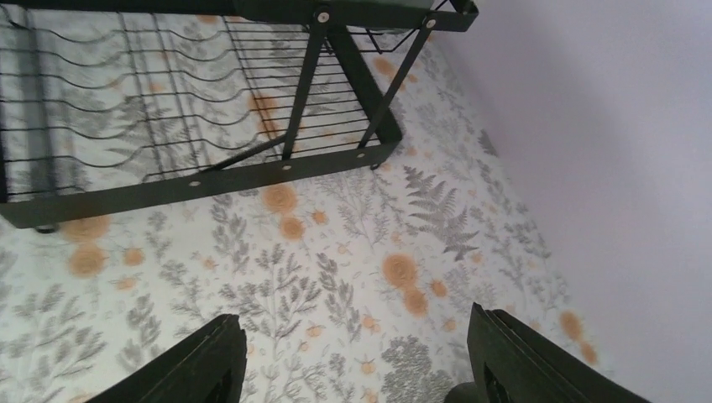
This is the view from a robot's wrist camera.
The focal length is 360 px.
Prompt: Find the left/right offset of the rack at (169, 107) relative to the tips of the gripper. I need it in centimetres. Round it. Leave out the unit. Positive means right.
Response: -25

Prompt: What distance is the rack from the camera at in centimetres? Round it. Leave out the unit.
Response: 44

